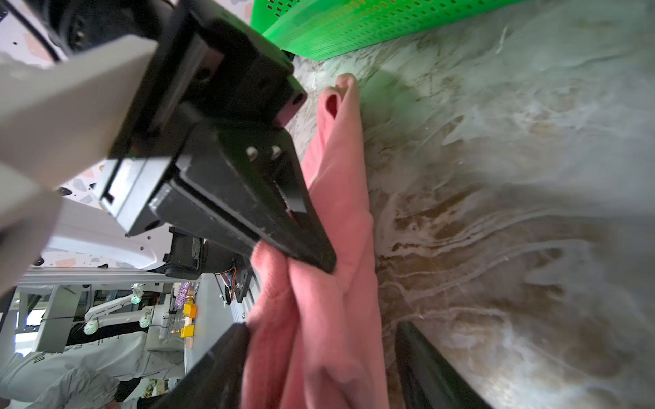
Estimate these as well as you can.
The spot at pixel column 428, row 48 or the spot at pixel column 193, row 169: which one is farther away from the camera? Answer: the spot at pixel column 428, row 48
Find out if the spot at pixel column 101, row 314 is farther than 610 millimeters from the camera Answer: yes
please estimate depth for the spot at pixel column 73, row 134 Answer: roughly 69 millimeters
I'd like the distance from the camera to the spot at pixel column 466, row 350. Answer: roughly 136 millimeters
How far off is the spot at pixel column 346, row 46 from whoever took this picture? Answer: roughly 265 millimeters
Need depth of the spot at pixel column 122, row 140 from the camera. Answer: roughly 90 millimeters
